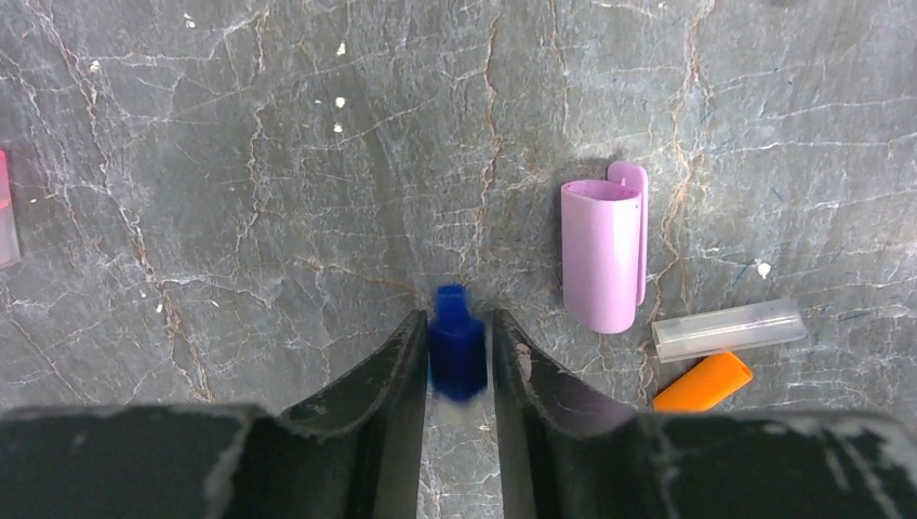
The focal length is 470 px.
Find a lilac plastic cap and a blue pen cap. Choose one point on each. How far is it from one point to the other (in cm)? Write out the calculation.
Lilac plastic cap: pixel (602, 204), depth ≈ 11.4 cm
Blue pen cap: pixel (469, 345), depth ≈ 13.4 cm
Difference in the image plane ≈ 5.0 cm
Depth difference = 13.4 - 11.4 = 2.0 cm
Distance = √(difference in the image plane² + depth difference²) = √(5.0² + 2.0²) = 5.4 cm
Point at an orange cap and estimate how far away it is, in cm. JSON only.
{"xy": [720, 373], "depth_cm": 14.6}
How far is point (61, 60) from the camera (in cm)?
13.3
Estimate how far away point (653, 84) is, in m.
0.12
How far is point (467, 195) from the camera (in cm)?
13.7
